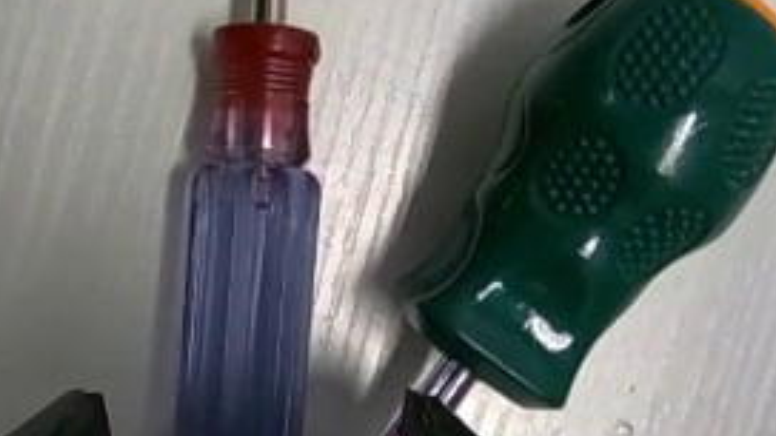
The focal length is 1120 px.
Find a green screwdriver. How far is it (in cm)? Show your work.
Pixel: (649, 123)
Edges: (502, 135), (683, 255)
Size in the image = √((683 - 502)² + (255 - 135)²) = 217 px
Actual size ≈ 2.9 cm
Distance = focal length × actual size / size in the image = 1120 × 2.9 / 217 = 15.0 cm
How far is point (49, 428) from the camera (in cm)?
12.8
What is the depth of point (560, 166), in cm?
14.4
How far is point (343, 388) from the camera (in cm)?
16.3
